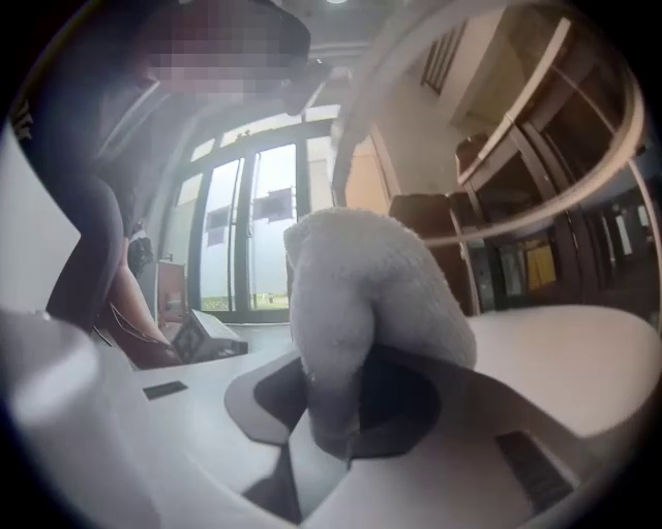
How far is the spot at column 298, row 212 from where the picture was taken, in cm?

approximately 167.3 centimeters

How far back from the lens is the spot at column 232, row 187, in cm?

approximately 180.8 centimeters

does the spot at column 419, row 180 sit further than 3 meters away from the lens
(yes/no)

no

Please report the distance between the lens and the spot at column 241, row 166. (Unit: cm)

approximately 184.3 centimeters

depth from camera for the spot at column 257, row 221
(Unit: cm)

approximately 170.2 centimeters

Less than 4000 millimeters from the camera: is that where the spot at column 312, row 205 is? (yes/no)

yes

